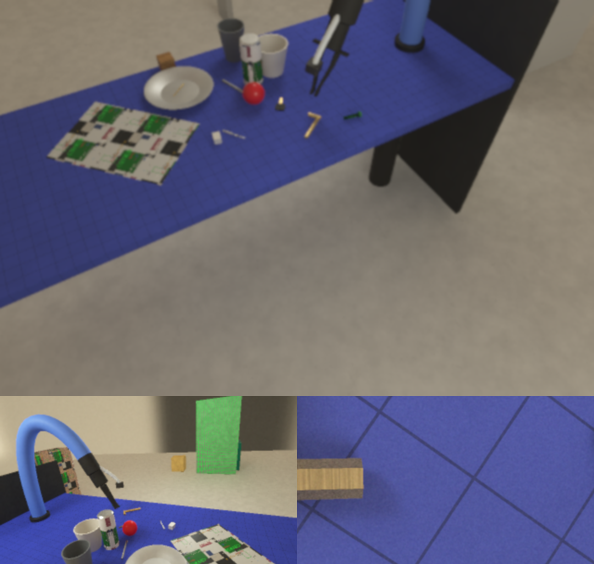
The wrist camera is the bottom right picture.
What is the distance between the camera and the spot at pixel x=441, y=418 (metres)?
Answer: around 0.139 metres
How far from the camera would you say the spot at pixel x=457, y=438 is (metres)?
Answer: around 0.140 metres
the camera and the spot at pixel x=389, y=480 less than 0.24 metres apart? Reply YES or NO.
Answer: YES
In this picture, how far from the camera is the spot at pixel x=565, y=423 (metres)?
Answer: around 0.146 metres
Looking at this photo, what's the depth of the spot at pixel x=579, y=432 (metres)?
Answer: around 0.147 metres
Find the distance between the spot at pixel x=565, y=423 and the spot at pixel x=508, y=411. (in metres)
Answer: around 0.017 metres
What's the depth of the spot at pixel x=508, y=411 in this frame (metres)?
Answer: around 0.143 metres
